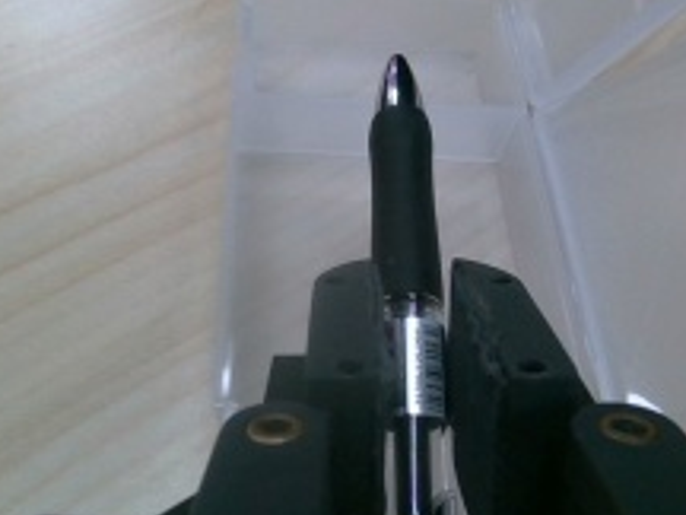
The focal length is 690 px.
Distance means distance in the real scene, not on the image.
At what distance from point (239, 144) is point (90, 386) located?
0.068 metres

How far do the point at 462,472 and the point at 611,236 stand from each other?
0.107 metres

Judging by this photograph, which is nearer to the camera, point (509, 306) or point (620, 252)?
point (509, 306)

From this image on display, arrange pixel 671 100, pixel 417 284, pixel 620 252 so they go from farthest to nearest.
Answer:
pixel 671 100, pixel 620 252, pixel 417 284

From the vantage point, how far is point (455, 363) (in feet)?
0.301

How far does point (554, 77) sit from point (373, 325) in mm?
144

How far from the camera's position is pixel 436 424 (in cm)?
8.9

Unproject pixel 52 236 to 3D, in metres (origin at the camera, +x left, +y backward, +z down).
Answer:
(0.065, -0.154, -0.005)

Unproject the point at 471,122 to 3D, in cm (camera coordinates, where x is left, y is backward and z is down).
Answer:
(-3.4, -18.0, -3.5)

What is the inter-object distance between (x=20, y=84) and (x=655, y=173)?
170 millimetres

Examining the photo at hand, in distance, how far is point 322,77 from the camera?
0.630ft

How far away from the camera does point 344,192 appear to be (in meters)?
0.171

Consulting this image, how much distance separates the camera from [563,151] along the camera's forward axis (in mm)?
189

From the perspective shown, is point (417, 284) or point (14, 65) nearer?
point (417, 284)

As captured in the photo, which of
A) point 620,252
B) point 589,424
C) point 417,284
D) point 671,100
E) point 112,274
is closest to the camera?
point 589,424

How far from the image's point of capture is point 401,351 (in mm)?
95

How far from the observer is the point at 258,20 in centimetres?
19.5

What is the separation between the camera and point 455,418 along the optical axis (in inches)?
3.54

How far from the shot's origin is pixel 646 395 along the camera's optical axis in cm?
15.2

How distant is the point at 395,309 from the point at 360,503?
2.9 cm

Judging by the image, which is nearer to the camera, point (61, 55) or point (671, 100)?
point (61, 55)

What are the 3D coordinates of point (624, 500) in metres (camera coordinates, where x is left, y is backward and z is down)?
(-0.025, -0.060, 0.021)

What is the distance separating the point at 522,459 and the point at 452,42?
0.512ft
